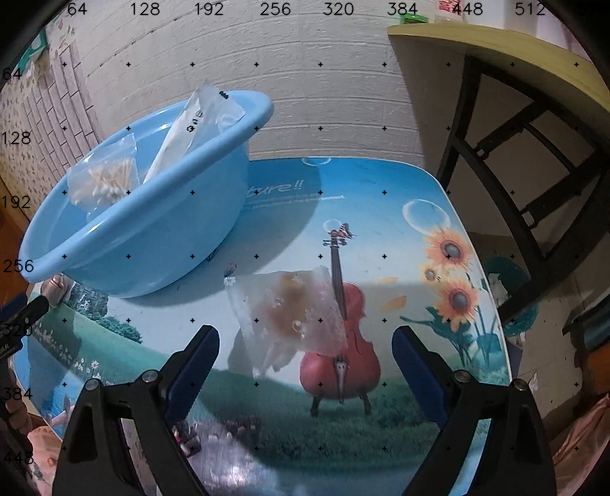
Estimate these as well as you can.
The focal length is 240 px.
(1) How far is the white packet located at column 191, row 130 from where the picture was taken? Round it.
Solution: 15cm.
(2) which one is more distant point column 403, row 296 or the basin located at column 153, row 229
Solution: Point column 403, row 296.
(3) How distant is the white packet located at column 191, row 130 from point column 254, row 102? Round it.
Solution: 6cm.
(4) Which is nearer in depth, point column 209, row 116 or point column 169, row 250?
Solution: Point column 169, row 250.
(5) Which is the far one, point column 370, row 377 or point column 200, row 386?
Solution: Point column 370, row 377.
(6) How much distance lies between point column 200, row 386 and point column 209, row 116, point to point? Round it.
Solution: 20cm.
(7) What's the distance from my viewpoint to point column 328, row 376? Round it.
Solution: 12cm.
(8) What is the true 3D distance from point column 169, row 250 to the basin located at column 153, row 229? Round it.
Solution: 2cm.
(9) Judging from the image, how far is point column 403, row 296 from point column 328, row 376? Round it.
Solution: 7cm.
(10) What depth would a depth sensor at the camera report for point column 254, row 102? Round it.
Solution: 15cm.
